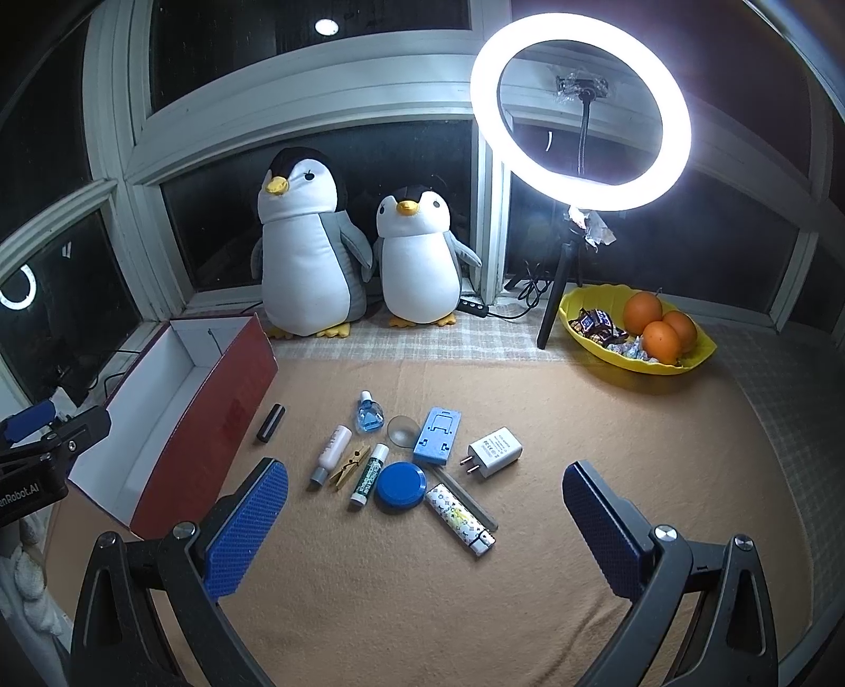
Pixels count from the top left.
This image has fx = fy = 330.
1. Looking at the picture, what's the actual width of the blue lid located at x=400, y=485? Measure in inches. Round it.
2 in
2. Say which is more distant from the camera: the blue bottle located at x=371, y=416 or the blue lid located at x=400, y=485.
the blue bottle
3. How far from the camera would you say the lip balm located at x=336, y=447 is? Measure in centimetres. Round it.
34 cm
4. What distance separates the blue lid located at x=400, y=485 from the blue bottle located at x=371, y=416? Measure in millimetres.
99 mm
